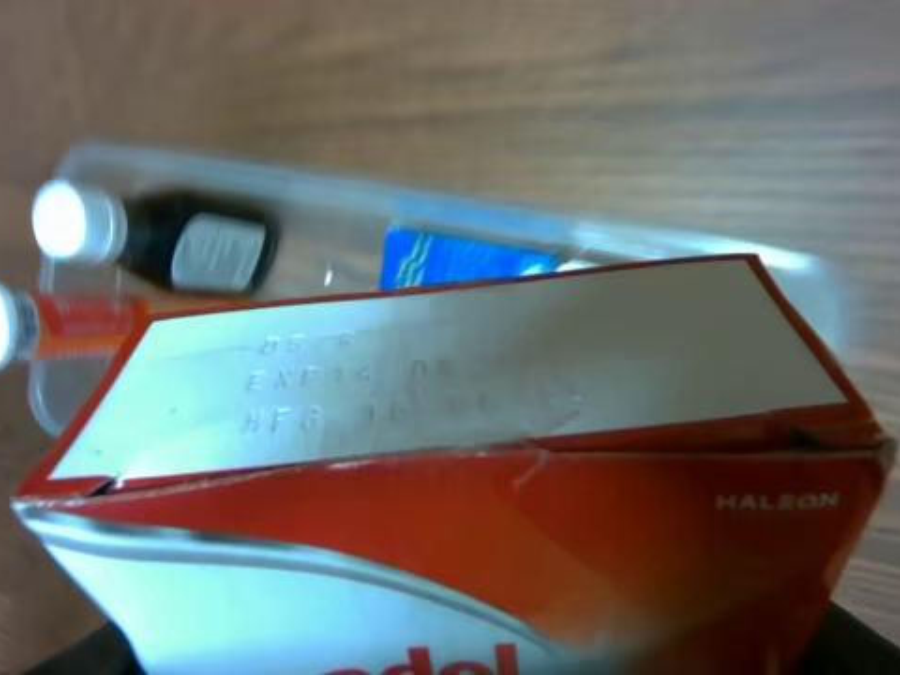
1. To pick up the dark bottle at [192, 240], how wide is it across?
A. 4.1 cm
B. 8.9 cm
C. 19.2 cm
A
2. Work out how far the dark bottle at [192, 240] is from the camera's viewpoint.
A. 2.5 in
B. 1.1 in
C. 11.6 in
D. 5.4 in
C
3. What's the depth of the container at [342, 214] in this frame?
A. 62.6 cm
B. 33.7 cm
B
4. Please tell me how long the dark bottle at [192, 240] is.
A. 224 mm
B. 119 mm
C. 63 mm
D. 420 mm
B
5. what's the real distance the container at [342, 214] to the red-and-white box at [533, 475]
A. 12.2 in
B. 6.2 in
A
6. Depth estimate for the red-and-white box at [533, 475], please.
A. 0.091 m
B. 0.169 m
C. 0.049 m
C
